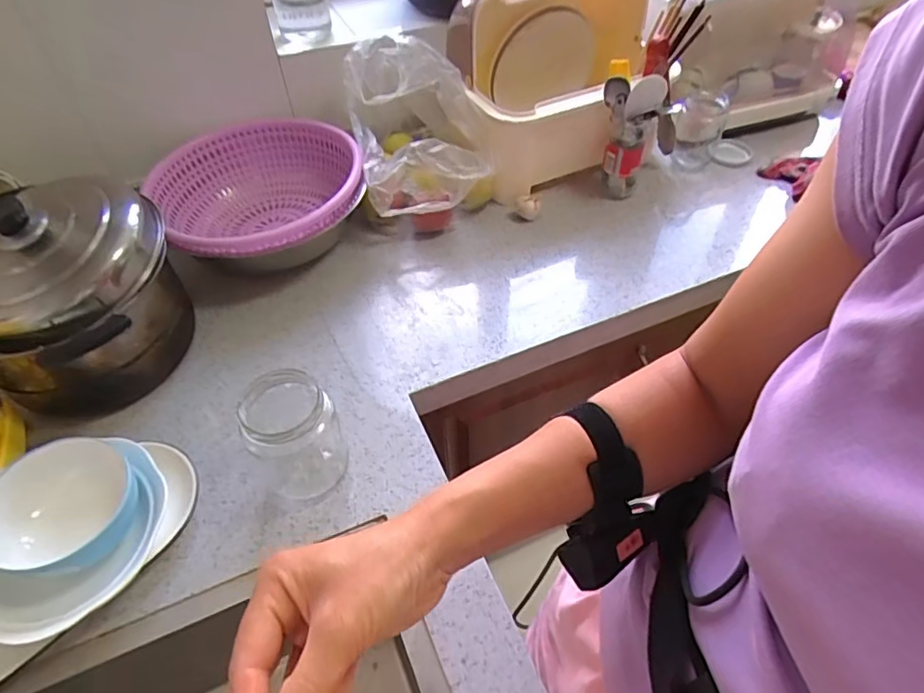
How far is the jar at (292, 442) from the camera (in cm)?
57.2
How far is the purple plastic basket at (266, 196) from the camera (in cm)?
85.1
